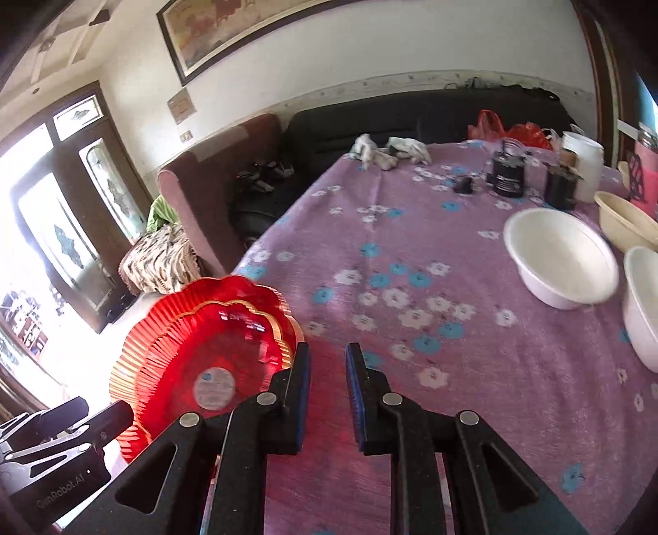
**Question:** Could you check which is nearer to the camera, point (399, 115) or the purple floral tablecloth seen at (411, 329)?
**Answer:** purple floral tablecloth seen at (411, 329)

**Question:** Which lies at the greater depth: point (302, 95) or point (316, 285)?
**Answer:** point (302, 95)

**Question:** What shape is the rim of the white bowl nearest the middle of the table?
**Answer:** Round

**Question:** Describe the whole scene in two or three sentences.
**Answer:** A robot gripper reaches over a table covered with a purple cloth patterned with white and blue flowers. Shiny red dishes with scalloped edges sit on the left, while pale bowls, small dark jars and a white container are grouped on the right. Behind the table are a dark sofa, a framed picture on the wall and a bright doorway with glass panels.

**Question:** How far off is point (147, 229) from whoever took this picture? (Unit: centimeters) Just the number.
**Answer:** 218.6

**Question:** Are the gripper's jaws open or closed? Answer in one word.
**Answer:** Open

